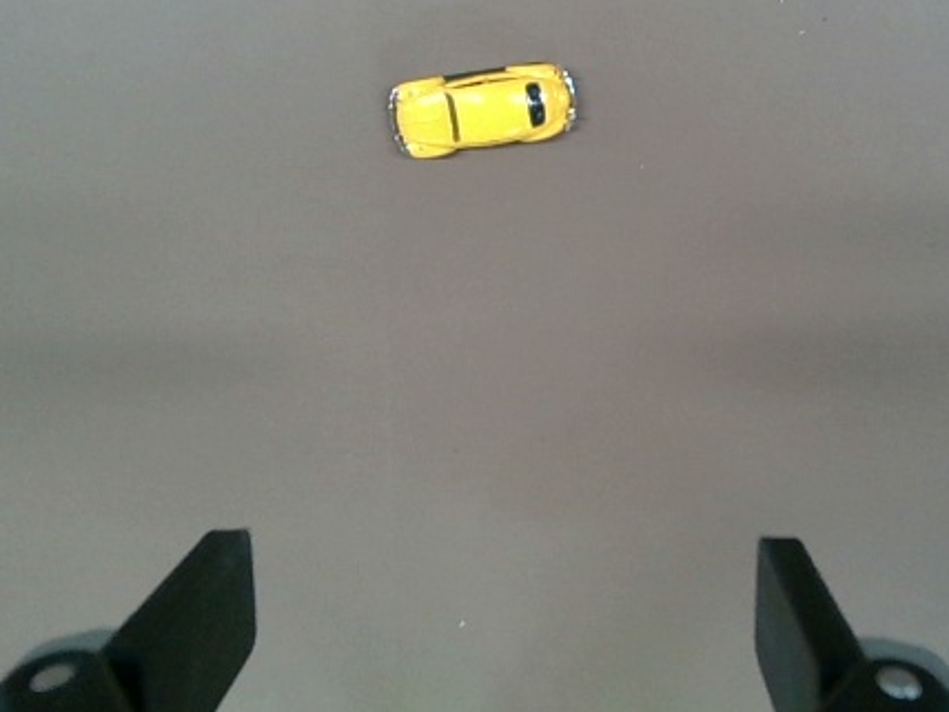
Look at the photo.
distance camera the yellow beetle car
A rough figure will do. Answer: 51 cm
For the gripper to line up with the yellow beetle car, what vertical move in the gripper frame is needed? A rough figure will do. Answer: 10 cm up
